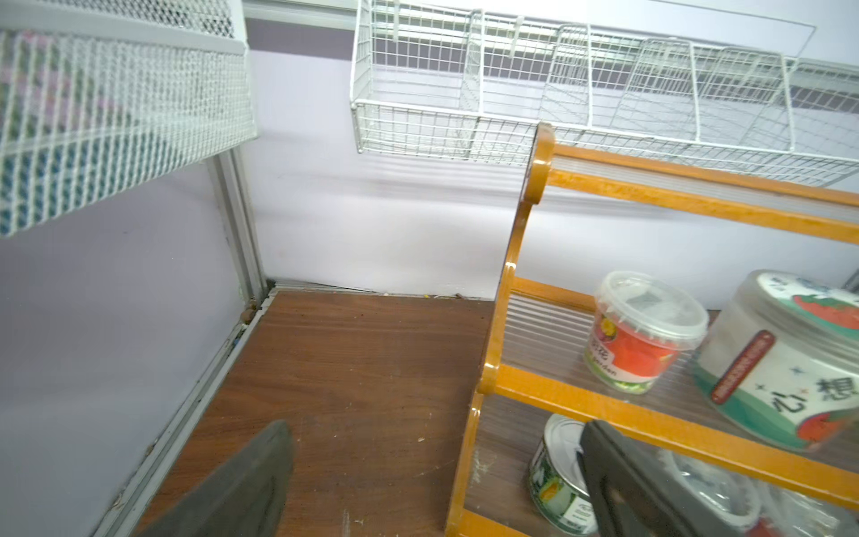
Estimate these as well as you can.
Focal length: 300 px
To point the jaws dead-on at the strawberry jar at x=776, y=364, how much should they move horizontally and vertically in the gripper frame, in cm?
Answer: right: 23.2, then down: 6.0
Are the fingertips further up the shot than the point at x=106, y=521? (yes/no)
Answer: Yes.
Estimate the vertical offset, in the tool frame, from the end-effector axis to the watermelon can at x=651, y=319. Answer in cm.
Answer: down: 3.3
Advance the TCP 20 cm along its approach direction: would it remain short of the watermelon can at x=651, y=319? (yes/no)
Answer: No.
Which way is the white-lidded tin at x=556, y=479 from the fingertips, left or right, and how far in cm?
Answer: right: 10.5
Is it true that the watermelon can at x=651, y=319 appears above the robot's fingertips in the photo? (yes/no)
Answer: Yes.
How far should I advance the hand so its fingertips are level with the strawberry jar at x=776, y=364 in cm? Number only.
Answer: 9.0
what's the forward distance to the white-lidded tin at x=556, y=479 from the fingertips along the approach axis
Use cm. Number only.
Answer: 9.0
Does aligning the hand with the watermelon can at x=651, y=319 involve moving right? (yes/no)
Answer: Yes.
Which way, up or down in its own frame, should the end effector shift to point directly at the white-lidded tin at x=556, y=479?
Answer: down
